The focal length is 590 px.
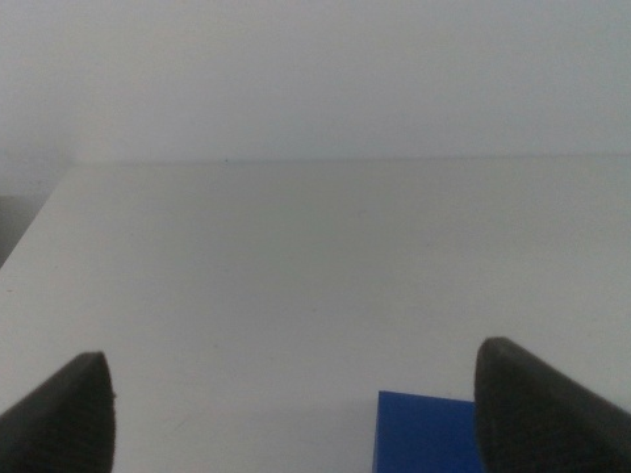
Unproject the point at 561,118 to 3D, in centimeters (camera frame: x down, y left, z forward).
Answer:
(-12.3, -25.7, 63.9)

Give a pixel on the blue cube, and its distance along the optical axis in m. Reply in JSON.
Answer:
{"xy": [425, 431], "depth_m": 0.244}

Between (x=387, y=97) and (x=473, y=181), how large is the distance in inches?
4.85

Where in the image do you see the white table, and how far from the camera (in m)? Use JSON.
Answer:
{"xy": [293, 250], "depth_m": 0.479}

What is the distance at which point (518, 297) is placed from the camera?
42.3 cm

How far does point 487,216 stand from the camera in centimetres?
53.5

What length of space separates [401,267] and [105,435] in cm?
36.3

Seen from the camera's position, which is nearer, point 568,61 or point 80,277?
point 80,277

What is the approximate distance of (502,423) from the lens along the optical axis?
0.106m

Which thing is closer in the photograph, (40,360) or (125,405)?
(125,405)

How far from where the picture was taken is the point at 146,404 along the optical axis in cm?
32.7

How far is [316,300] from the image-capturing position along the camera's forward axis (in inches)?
16.44

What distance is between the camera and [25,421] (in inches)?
3.38

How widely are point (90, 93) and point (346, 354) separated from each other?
15.90 inches

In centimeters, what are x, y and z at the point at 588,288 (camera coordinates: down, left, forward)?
(3.7, -19.3, 43.3)

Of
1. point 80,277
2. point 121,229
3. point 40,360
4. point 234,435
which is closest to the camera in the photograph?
point 234,435

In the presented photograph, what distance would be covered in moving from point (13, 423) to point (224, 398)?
0.255 m

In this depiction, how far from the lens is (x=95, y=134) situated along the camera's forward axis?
24.41 inches

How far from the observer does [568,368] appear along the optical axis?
1.178ft
